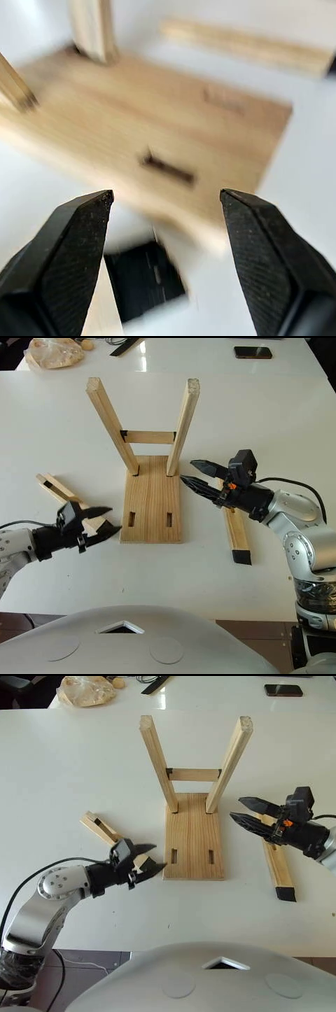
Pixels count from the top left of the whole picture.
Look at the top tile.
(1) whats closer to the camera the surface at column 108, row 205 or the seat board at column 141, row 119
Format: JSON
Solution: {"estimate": "surface at column 108, row 205"}
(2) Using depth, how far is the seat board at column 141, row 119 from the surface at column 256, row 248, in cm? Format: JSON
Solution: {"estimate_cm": 13.2}
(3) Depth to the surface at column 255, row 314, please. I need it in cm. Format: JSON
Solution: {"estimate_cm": 6.7}
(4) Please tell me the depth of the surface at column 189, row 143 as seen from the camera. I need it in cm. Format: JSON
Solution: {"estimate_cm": 15.5}
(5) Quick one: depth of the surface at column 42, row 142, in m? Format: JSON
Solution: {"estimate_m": 0.151}
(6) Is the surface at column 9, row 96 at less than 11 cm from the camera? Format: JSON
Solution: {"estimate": false}
